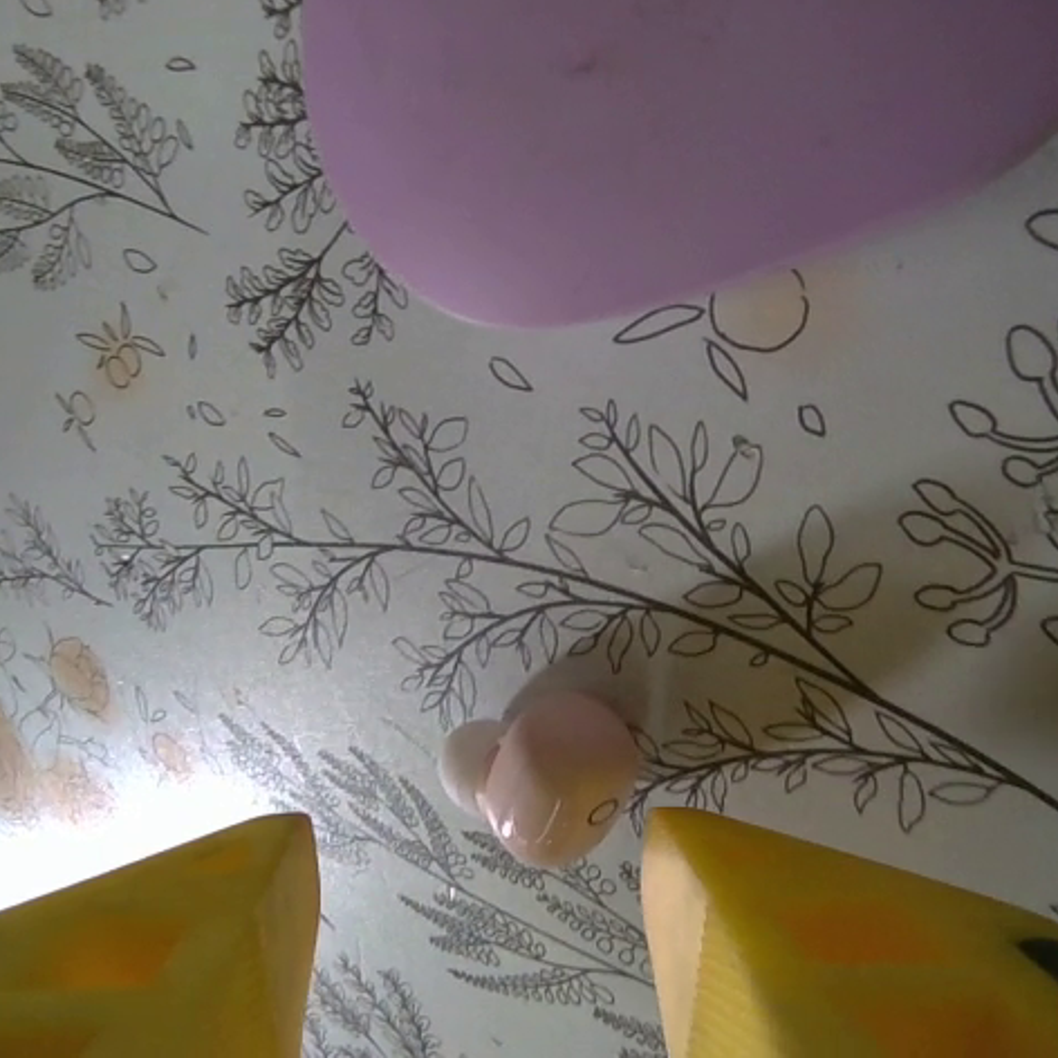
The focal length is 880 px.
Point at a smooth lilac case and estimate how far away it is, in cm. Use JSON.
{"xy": [711, 117], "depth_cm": 5.2}
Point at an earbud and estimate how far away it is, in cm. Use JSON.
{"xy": [550, 781], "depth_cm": 10.0}
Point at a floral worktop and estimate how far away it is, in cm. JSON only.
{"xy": [61, 319], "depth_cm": 13.8}
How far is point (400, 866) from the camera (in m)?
0.135
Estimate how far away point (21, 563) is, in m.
0.168
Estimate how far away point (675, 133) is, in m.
0.054
